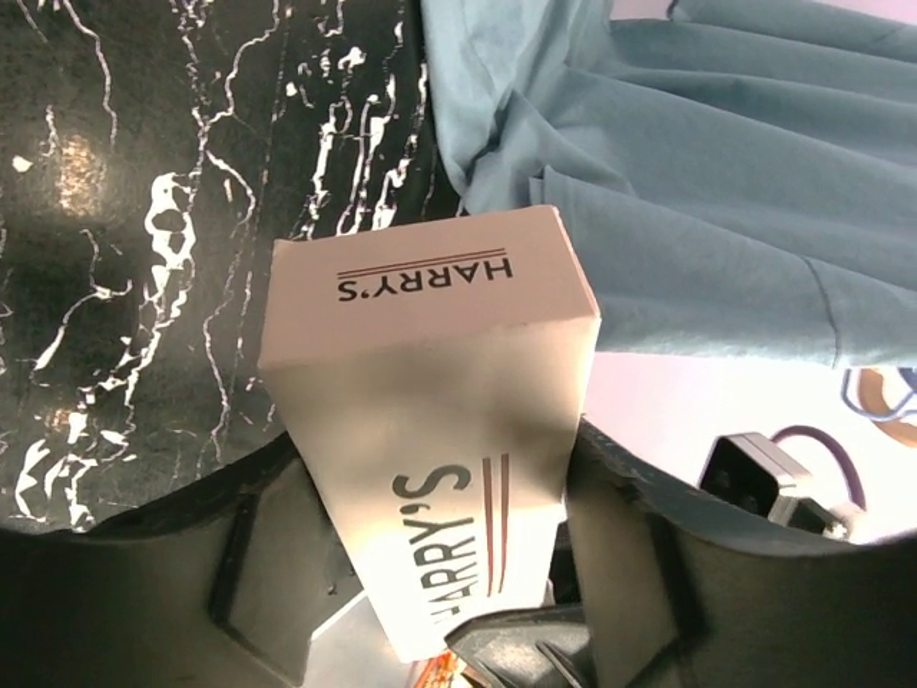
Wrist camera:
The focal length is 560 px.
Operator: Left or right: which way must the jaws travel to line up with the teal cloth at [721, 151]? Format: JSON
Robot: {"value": "right"}
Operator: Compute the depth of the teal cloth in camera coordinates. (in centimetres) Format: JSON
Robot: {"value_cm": 47.9}
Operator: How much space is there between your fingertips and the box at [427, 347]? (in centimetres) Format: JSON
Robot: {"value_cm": 6.0}
